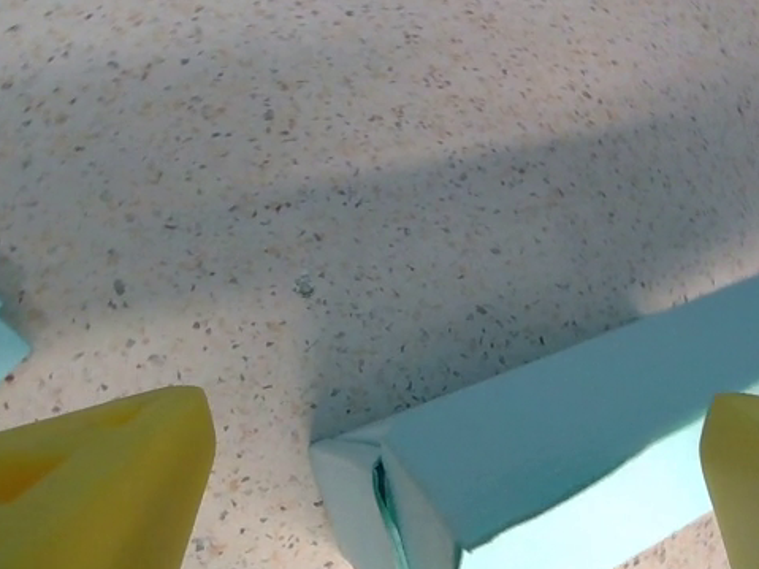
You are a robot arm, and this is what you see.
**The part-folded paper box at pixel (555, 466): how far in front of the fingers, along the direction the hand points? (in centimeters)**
1.7

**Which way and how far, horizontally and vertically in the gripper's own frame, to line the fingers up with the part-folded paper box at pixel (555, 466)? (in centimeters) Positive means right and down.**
2.0, 3.1

